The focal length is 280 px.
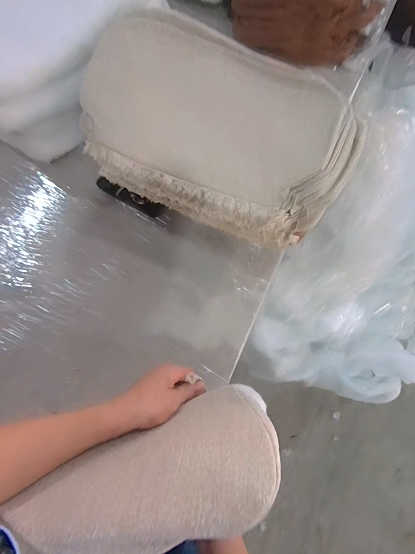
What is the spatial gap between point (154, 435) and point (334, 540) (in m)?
1.192

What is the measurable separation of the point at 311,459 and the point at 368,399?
55.1 cm

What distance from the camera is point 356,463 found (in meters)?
1.166

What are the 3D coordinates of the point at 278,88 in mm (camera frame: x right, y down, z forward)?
(131, -347, 515)

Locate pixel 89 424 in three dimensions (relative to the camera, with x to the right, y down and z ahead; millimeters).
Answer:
(-151, 187, 356)

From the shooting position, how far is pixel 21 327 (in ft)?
1.879

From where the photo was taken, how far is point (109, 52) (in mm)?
501

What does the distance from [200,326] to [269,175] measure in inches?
12.24

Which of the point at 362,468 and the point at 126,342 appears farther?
the point at 362,468

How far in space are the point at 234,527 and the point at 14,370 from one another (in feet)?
1.603

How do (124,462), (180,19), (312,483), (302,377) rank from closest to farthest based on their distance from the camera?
(124,462) < (180,19) < (302,377) < (312,483)

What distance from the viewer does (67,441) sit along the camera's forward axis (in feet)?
1.129

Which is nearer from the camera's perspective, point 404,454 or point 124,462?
point 124,462

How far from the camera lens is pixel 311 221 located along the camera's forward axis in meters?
0.512

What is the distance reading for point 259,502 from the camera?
287mm

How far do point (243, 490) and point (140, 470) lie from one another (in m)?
0.121

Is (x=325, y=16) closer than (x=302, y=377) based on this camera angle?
Yes

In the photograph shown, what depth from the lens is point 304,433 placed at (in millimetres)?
1176

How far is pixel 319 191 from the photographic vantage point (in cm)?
44.7

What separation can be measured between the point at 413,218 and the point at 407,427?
3.395ft

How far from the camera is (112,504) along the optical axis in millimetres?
301

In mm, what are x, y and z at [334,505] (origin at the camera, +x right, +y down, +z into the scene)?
(506, 908, 1111)

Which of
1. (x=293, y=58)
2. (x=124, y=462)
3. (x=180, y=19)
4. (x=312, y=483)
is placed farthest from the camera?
(x=312, y=483)
